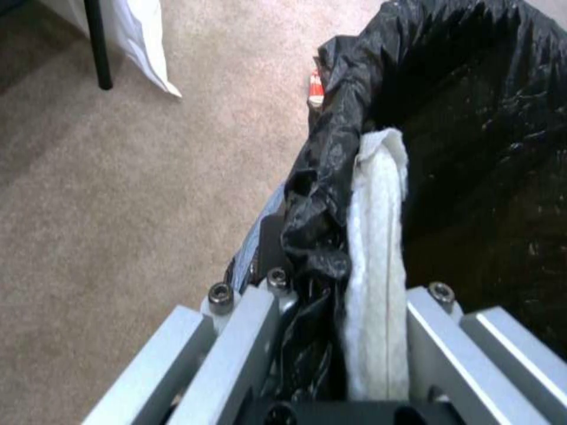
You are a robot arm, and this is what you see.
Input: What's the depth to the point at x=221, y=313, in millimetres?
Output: Roughly 88 mm.
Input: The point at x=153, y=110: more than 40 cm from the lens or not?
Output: yes
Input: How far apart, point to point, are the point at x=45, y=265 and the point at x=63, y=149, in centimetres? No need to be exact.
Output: Somewhere around 17 cm.
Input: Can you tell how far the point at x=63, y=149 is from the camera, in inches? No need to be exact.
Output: 20 in, roughly.
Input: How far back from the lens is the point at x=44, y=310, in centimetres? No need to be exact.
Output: Around 39 cm.
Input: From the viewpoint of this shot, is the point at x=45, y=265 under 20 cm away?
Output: no
